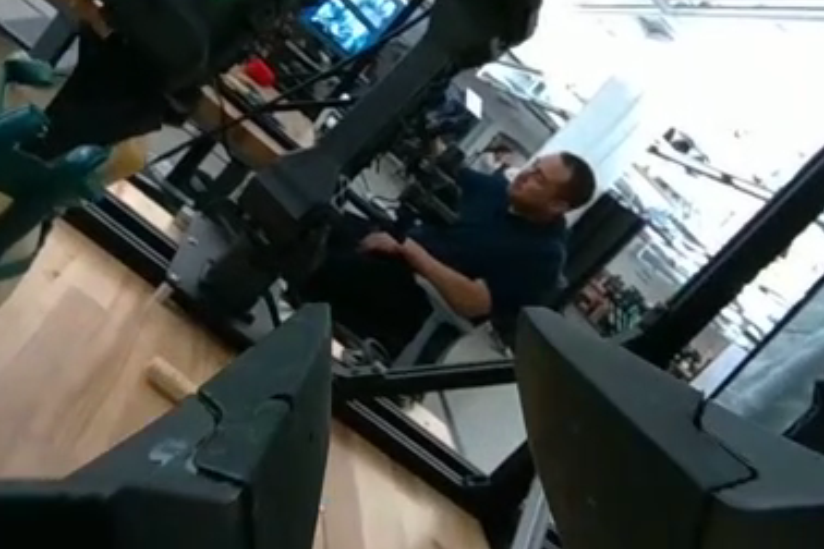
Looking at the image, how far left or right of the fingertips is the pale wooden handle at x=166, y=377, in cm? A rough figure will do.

left: 15 cm

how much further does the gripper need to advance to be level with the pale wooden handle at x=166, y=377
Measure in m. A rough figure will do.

0.35 m

